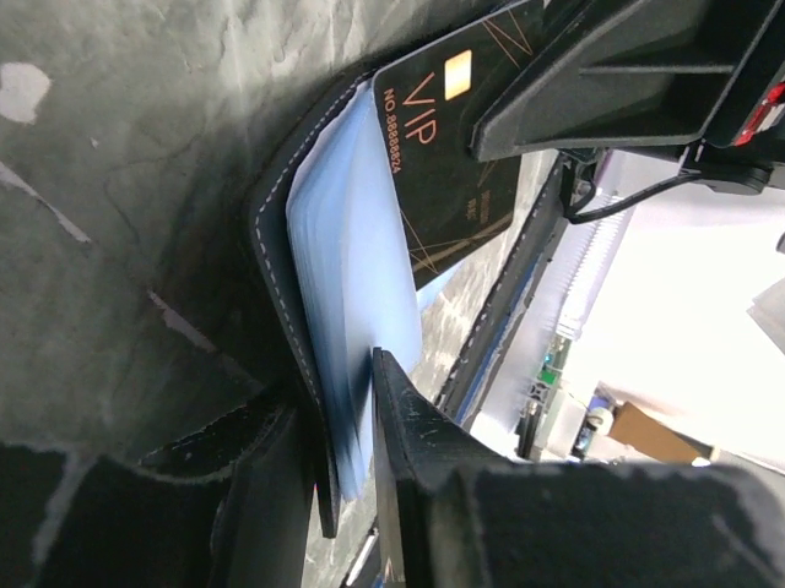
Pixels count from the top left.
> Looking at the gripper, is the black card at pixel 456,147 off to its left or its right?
right
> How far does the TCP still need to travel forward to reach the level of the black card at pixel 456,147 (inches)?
2.0
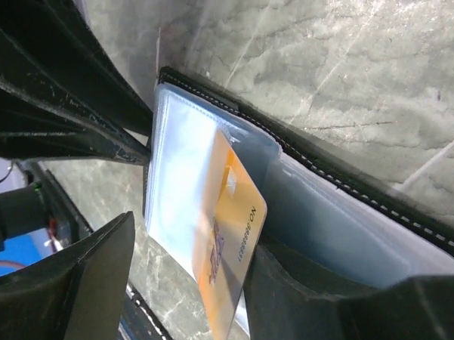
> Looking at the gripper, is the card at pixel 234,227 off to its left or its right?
right
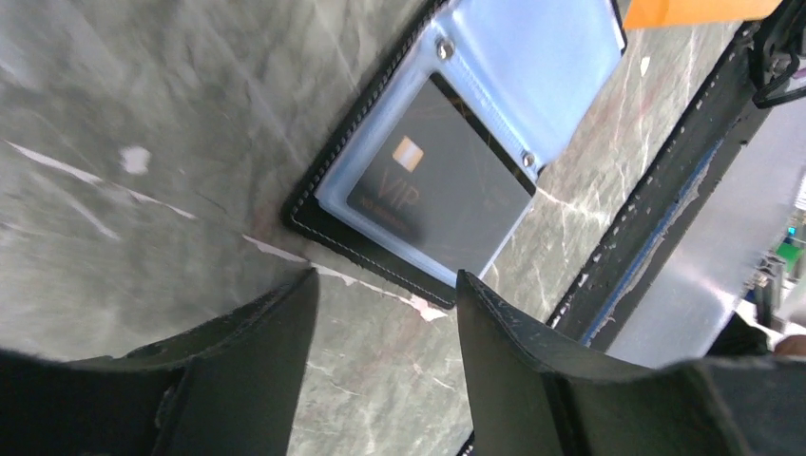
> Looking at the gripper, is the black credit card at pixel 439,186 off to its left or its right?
right
